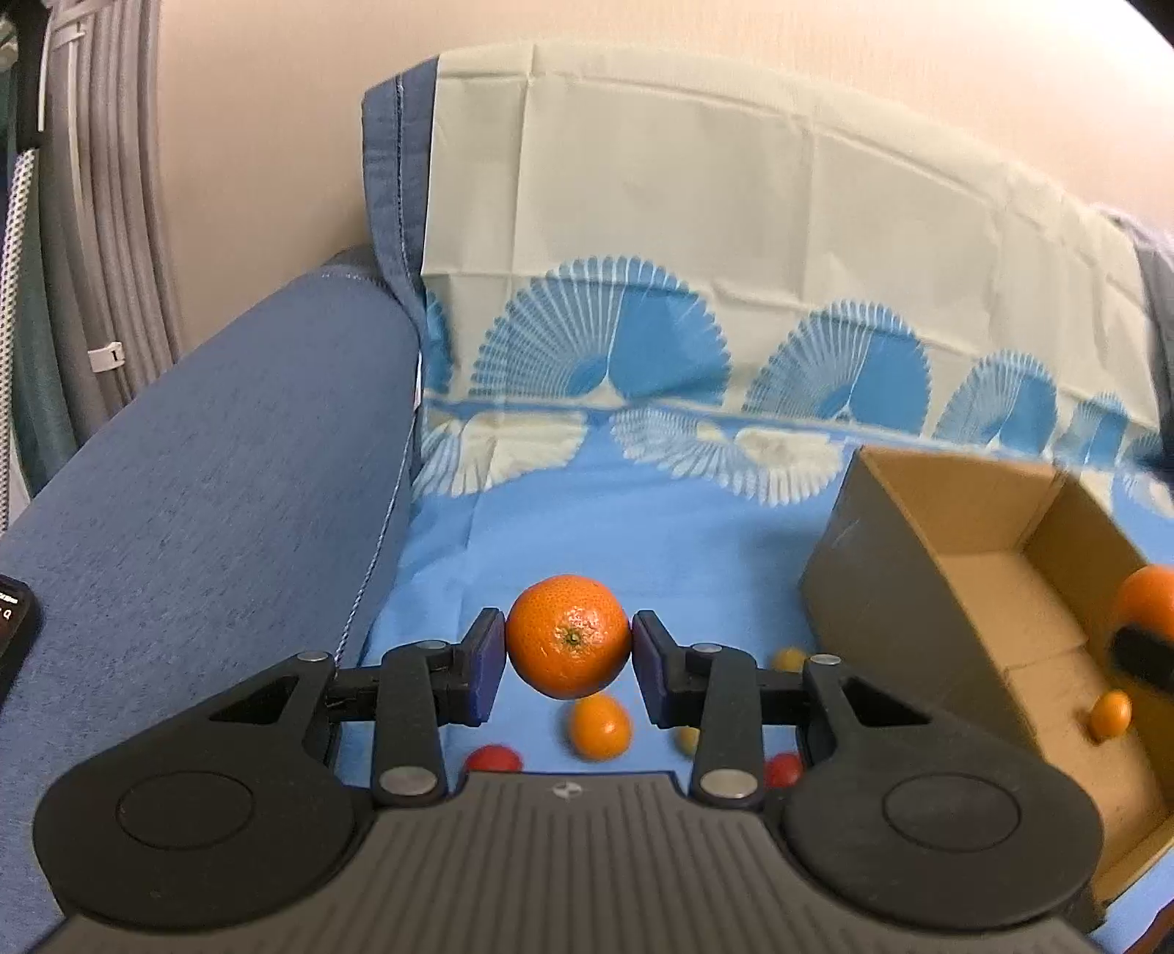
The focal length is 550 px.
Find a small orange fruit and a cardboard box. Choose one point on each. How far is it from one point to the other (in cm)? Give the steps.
Small orange fruit: at (569, 641), depth ~ 14.4 cm
Cardboard box: at (968, 581), depth ~ 39.4 cm
Offset in the image plane ~ 36.1 cm
Depth offset = 39.4 - 14.4 = 25.0 cm
Total distance = sqrt(offset in the image plane**2 + depth offset**2) = sqrt(36.1**2 + 25.0**2) = 43.9 cm
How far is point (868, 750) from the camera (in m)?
0.062
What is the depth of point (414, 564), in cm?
42.2
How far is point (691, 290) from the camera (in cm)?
53.6
